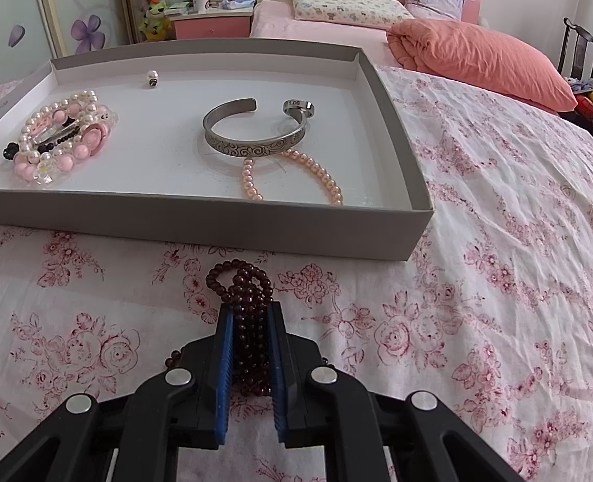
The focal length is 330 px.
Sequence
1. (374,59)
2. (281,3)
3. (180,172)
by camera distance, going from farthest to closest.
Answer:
(281,3), (374,59), (180,172)

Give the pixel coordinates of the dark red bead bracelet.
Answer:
(246, 306)

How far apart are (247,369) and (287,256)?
0.057 m

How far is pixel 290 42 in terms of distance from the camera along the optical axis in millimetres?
255

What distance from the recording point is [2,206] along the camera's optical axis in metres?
0.125

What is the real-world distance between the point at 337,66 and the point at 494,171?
0.163 meters

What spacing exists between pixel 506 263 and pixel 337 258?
0.104m

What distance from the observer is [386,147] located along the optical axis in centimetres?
18.9

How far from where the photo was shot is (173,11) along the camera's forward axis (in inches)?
55.28

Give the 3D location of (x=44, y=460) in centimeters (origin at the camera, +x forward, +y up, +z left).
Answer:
(4.1, -4.7, 5.0)

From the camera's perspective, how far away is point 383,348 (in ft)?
0.418

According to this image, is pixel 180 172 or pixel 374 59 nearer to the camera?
pixel 180 172

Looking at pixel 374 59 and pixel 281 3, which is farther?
pixel 281 3

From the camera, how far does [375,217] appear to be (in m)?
0.128

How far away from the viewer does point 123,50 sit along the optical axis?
9.80 inches

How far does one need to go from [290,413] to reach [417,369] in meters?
0.076

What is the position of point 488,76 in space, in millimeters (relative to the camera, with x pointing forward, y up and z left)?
(840, 523, -656)

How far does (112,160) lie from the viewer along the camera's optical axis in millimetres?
183
